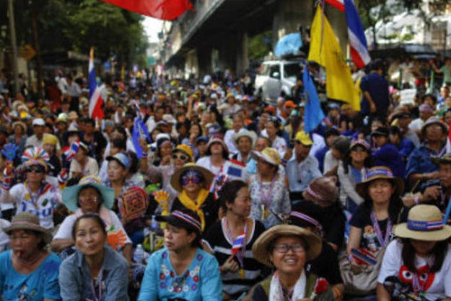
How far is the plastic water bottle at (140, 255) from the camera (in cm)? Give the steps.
Edge pixels: (140, 243), (140, 263)
Real size ~ 20.6 cm
Size in pixels = 263 - 243 = 20 px
Focal length ~ 560 px
Depth = focal length * real size / size in pixels = 560 * 20.6 / 20 = 576.8 cm
